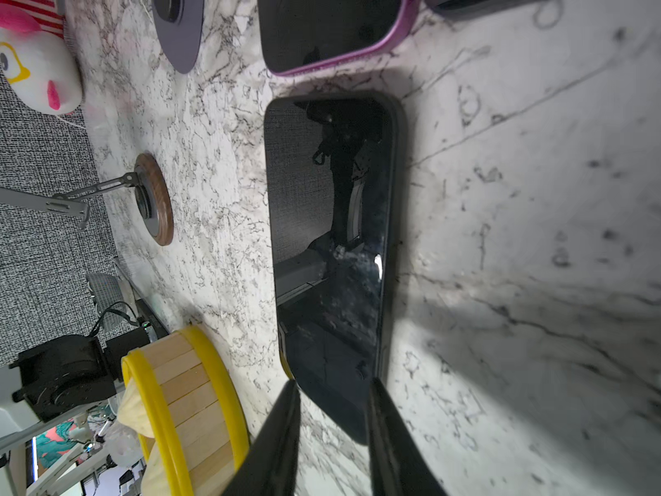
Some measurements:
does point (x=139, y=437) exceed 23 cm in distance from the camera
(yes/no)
Yes.
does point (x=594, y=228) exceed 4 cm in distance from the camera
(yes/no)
Yes.
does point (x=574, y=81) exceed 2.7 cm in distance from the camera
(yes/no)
Yes.
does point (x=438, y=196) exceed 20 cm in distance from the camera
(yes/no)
No.
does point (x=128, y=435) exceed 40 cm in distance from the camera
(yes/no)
Yes.
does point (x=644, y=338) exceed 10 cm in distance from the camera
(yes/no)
No.
